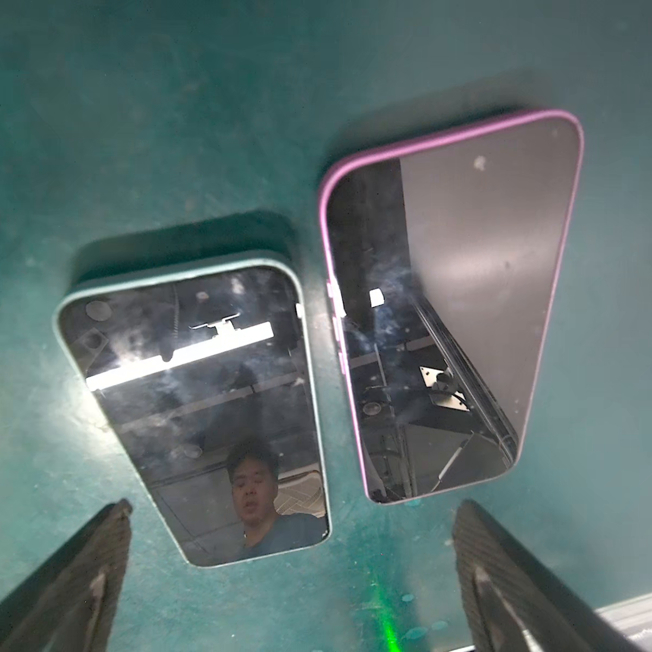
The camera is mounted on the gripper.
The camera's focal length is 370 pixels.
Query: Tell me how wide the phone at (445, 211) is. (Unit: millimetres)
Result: That'd be about 72 mm.
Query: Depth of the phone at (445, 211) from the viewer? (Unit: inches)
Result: 3.9 in or so.
